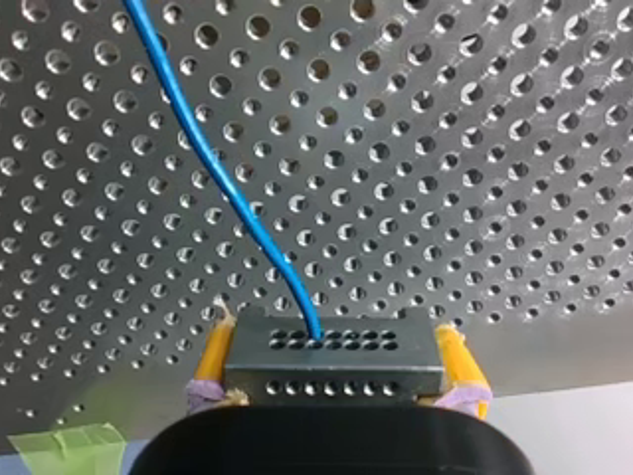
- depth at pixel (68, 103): 25 cm
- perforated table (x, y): (546, 169)
